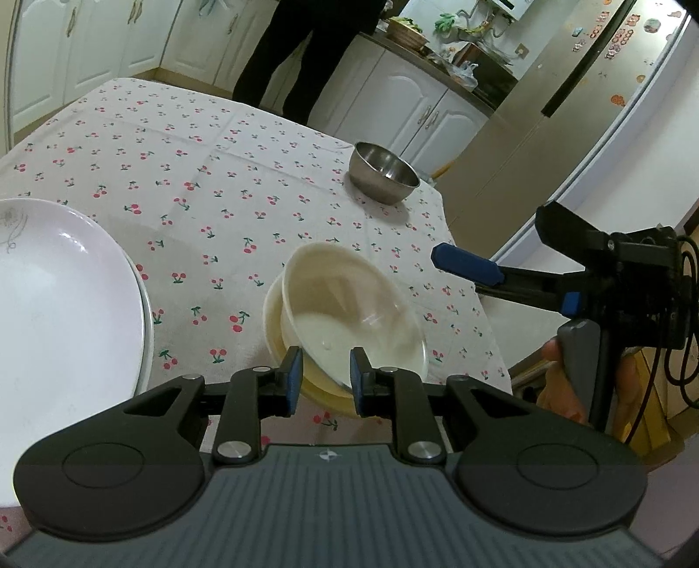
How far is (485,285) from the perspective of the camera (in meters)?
0.199

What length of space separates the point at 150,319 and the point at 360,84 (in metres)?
1.546

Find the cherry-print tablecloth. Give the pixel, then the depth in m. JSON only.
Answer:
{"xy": [196, 174], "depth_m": 0.258}

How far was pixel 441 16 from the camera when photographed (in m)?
1.340

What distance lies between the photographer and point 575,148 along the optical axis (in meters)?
0.603

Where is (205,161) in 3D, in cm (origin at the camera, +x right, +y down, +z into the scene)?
(-12.2, -10.8, 27.6)

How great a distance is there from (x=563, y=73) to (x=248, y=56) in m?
1.361

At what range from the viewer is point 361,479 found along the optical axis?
2.05 inches

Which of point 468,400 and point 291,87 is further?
point 291,87

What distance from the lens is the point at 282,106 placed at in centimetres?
140.2

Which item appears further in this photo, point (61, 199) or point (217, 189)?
point (217, 189)

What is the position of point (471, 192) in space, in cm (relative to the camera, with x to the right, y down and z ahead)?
(48.2, -29.8, 105.6)

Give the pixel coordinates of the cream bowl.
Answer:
(349, 315)

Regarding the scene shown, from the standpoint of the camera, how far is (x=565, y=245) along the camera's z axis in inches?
4.66

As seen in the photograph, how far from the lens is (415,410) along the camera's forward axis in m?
0.073

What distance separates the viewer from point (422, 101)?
1.374 metres

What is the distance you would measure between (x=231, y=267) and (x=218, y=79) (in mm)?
1611

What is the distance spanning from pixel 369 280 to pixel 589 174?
19.84 inches

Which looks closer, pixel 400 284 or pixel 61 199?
pixel 61 199

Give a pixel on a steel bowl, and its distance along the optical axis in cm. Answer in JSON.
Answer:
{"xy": [383, 178], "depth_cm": 34.5}
